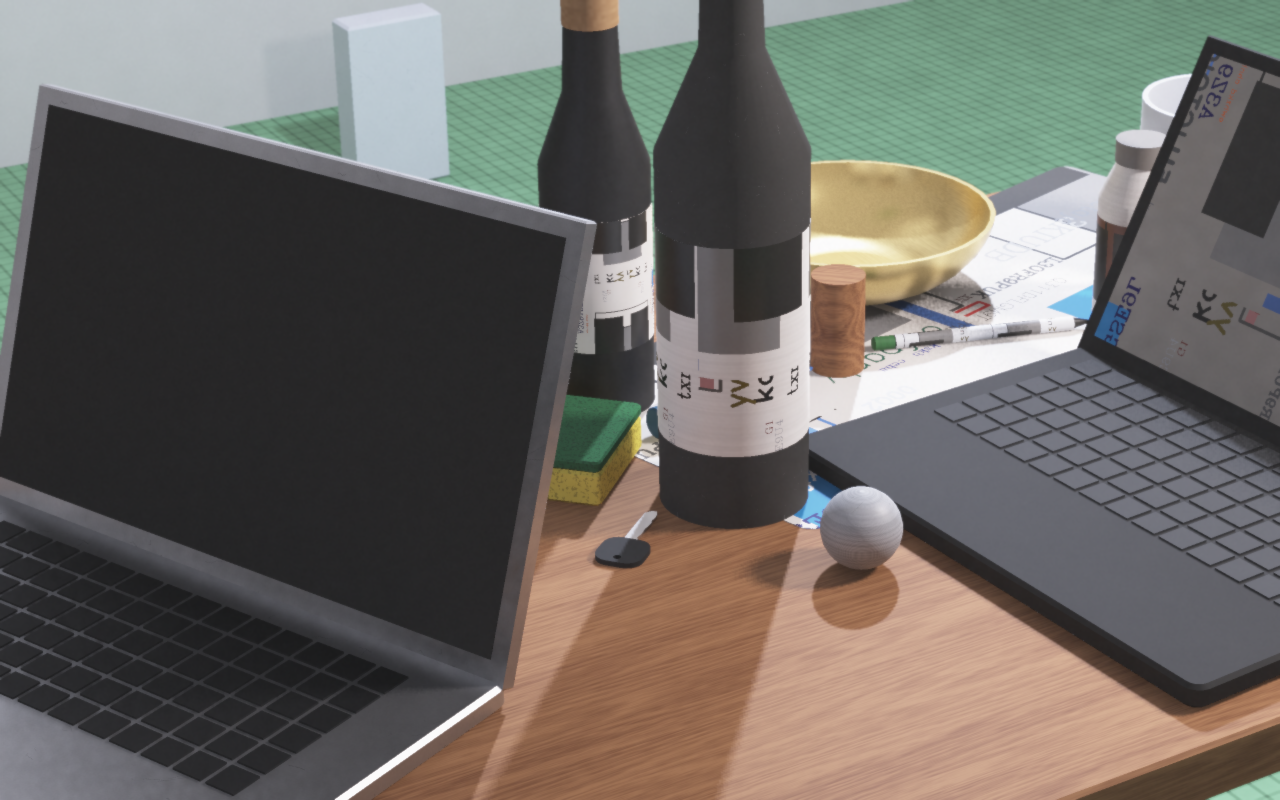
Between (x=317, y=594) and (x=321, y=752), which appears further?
(x=317, y=594)

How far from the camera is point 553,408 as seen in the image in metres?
1.139

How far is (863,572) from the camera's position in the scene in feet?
4.158

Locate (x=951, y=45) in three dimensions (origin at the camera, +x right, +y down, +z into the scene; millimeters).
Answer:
(508, -578, 4293)

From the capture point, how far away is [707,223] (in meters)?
1.241

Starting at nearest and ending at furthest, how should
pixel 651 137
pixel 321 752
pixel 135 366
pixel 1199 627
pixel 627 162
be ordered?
1. pixel 321 752
2. pixel 1199 627
3. pixel 135 366
4. pixel 627 162
5. pixel 651 137

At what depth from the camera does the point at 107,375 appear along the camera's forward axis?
1.287m

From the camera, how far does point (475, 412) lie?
1.161 metres

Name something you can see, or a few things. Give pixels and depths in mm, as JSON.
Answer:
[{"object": "bottle", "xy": [607, 192], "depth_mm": 1366}, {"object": "cylinder", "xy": [837, 320], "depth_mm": 1450}]

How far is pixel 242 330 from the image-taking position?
4.057ft

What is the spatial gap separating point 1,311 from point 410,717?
2.374 meters

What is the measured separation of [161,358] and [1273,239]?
0.576m

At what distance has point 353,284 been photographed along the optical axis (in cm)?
119.8

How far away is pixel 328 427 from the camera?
1209 mm

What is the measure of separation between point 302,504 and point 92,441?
0.138m

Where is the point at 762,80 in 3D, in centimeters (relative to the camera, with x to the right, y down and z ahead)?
(5.7, -14.9, 123.1)

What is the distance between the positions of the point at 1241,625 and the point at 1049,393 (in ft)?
0.821

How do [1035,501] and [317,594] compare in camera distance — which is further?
[1035,501]
